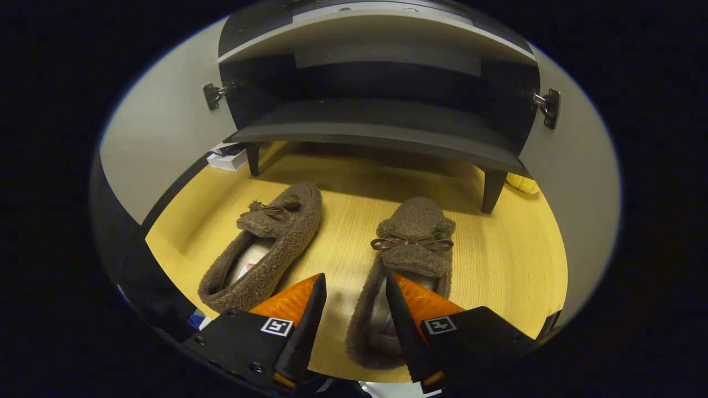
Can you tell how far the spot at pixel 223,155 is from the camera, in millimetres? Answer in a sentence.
The estimated depth of the spot at pixel 223,155 from the camera is 340 millimetres.
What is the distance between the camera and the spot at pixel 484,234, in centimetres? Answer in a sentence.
From where the picture was taken, the spot at pixel 484,234 is about 21.1 centimetres away.
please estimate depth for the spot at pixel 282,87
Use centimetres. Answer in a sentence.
Looking through the camera, the spot at pixel 282,87 is about 30.6 centimetres away.
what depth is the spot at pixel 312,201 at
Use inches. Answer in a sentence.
The z-distance from the camera to the spot at pixel 312,201 is 8.1 inches.
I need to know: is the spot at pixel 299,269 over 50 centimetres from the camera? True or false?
False
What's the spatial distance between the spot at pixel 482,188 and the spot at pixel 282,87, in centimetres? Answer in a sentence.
A string stretched from the spot at pixel 482,188 to the spot at pixel 282,87 would measure 50.2 centimetres.
